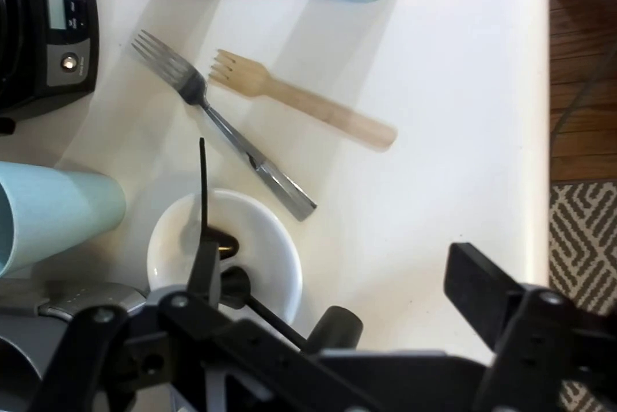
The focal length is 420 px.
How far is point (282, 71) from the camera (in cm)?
32.2
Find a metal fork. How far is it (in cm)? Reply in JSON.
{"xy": [168, 65], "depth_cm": 36.1}
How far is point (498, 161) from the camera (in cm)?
27.3
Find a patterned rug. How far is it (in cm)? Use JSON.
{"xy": [585, 202], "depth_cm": 104.1}
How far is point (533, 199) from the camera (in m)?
0.269
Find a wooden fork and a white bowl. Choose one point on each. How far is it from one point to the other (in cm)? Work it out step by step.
Wooden fork: at (240, 74), depth ~ 33.6 cm
White bowl: at (240, 215), depth ~ 33.0 cm
Difference in the image plane ~ 11.2 cm
Depth difference = 33.6 - 33.0 = 0.6 cm
Distance = sqrt(difference in the image plane**2 + depth difference**2) = sqrt(11.2**2 + 0.6**2) = 11.2 cm
